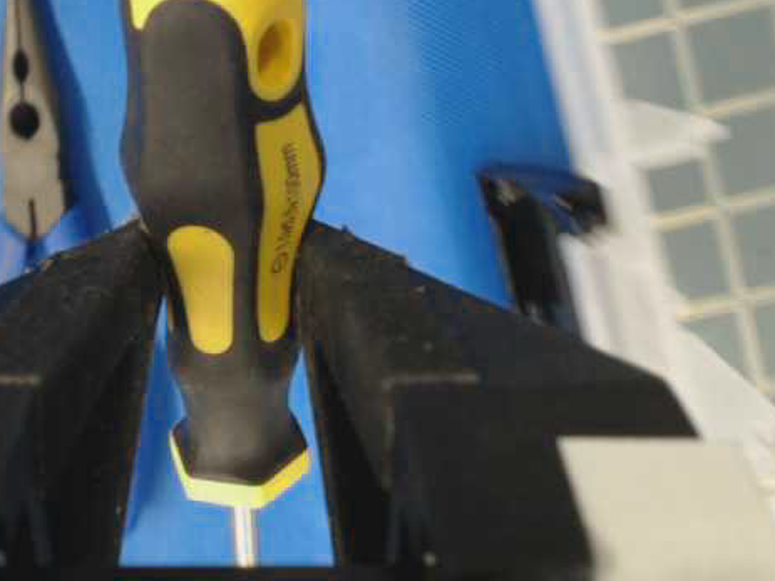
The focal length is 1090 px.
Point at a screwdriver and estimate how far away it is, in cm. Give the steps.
Position in the image: (216, 213)
Edge pixels: (138, 212), (312, 212)
Apparent size = 312 − 138 = 174 px
Physical size ≈ 2.1 cm
Distance = focal length × physical size / apparent size = 1090 × 2.1 / 174 = 13.2 cm
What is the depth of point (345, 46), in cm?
26.8
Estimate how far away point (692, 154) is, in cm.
27.0
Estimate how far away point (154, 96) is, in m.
0.118
